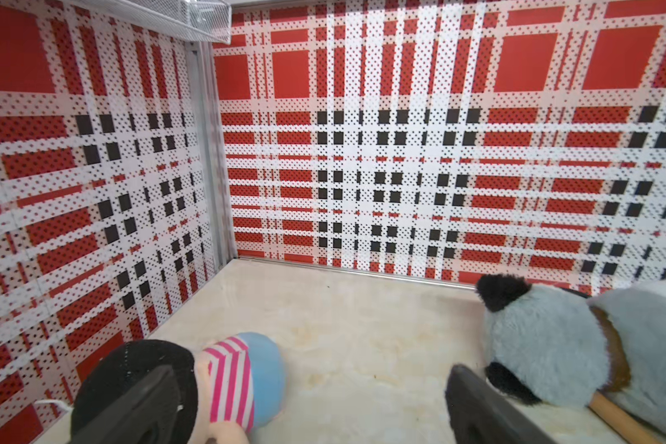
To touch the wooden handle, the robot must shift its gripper 30 centimeters to the right, 20 centimeters down and 10 centimeters forward.
